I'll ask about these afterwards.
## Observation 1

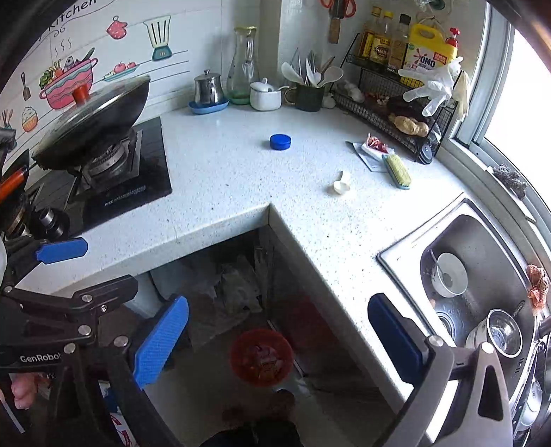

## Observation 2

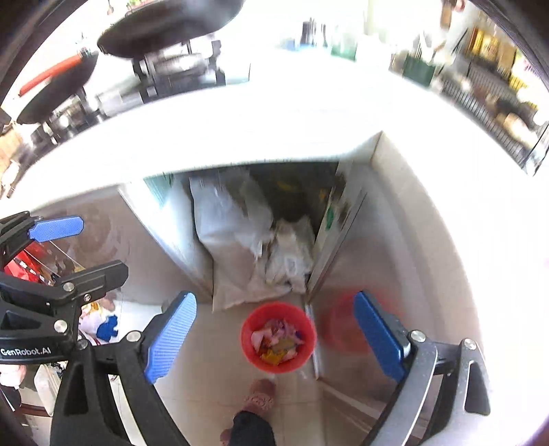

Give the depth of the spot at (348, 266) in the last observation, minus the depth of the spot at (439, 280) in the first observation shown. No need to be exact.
0.13 m
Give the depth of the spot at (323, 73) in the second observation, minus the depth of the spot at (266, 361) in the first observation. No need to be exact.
-0.46 m
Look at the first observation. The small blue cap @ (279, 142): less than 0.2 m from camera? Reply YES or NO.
NO
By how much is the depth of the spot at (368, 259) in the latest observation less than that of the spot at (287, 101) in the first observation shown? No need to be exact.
0.31 m
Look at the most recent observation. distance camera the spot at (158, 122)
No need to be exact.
approximately 0.19 m
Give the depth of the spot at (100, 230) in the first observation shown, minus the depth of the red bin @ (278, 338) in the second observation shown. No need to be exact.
-0.39 m
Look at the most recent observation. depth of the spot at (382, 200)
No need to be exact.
approximately 0.22 m
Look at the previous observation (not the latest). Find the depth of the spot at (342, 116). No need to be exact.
approximately 0.60 m
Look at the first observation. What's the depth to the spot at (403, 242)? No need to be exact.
approximately 0.28 m
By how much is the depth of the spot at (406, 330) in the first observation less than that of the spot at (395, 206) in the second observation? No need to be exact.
0.12 m
